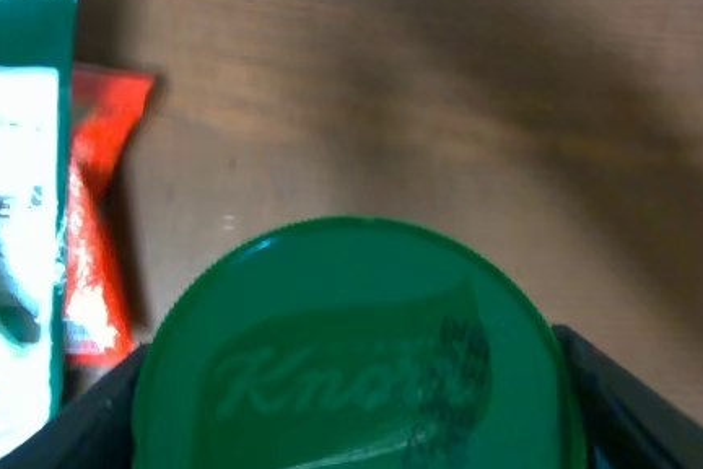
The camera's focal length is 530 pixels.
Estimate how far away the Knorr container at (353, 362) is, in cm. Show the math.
Real span ≈ 5.7 cm
Edge pixels: (150, 351), (558, 351)
Span in pixels = 558 - 150 = 408 px
Distance = focal length · real span / span in pixels = 530 · 5.7 / 408 = 7.4 cm
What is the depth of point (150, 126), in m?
0.306
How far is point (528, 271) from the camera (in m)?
0.319
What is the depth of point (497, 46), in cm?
33.6
